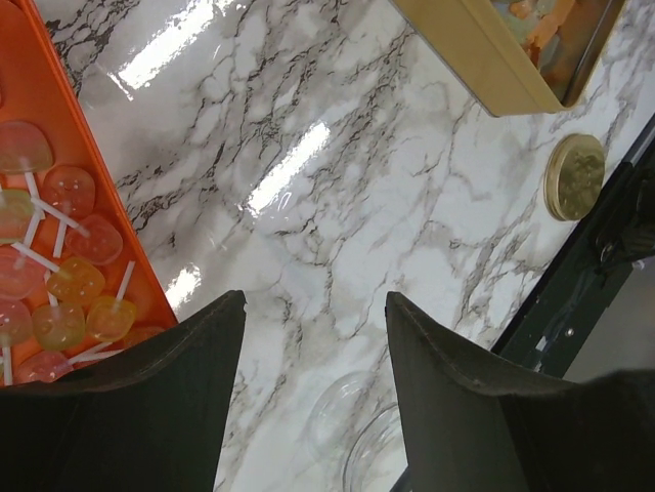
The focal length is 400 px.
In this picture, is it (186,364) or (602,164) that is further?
(602,164)

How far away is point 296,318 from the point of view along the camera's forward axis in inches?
10.28

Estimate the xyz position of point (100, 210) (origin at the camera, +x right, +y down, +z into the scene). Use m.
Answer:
(-0.107, -0.019, 0.185)

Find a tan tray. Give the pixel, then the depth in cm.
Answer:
[482,68], 27.0 cm

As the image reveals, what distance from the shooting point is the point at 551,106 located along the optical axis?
0.270m

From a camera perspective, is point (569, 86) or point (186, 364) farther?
point (569, 86)

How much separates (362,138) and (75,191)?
16.5cm

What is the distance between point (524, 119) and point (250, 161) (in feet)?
0.818

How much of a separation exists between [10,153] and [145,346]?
12.8cm

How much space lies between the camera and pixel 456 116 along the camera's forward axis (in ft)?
0.980

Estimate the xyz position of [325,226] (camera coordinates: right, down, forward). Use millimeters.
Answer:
(-3, -16, 259)

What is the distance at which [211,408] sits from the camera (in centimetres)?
10.9

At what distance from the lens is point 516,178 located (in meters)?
0.351

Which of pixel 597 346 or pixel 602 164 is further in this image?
pixel 597 346

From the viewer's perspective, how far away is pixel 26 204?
0.168 metres

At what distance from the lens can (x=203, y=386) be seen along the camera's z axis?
10.2cm

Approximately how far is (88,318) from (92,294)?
13 millimetres

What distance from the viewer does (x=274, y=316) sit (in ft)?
0.829
